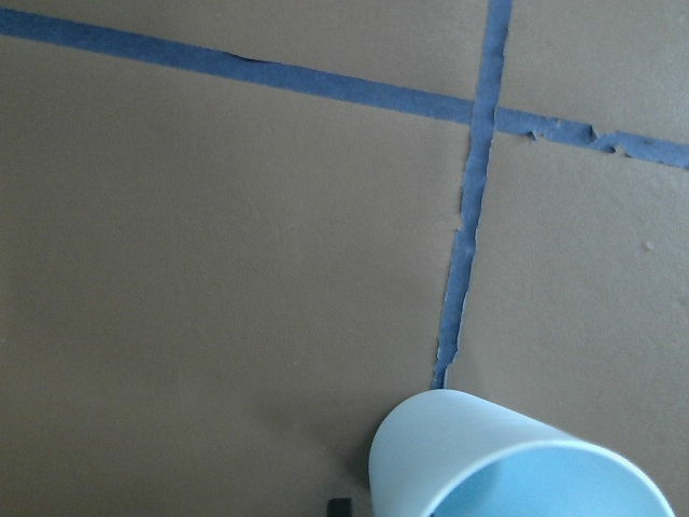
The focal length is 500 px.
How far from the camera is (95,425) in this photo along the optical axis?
187 millimetres

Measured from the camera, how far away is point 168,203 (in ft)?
0.62

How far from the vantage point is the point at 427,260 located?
0.20 m

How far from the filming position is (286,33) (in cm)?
19.3

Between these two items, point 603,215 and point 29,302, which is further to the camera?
point 603,215

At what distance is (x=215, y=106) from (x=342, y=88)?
49mm

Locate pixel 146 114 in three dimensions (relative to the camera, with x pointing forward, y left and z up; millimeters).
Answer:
(187, 74, 55)

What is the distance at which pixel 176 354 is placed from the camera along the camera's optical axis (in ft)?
0.62

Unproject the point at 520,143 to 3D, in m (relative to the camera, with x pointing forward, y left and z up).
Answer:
(0.205, -0.072, 0.048)

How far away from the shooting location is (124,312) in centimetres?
18.8

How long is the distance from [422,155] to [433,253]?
0.04 metres

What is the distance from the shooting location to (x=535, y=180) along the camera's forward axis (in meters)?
0.21

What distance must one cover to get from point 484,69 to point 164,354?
0.17 metres

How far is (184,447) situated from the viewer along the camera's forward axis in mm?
190

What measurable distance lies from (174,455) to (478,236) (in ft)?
0.48

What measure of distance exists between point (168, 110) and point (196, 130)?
0.01m

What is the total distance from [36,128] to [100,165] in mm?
26

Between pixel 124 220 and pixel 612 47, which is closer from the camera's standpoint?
pixel 124 220

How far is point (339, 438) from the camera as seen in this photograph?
0.20m

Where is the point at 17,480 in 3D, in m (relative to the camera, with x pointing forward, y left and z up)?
(0.183, 0.121, -0.081)

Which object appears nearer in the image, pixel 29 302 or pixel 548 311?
pixel 29 302
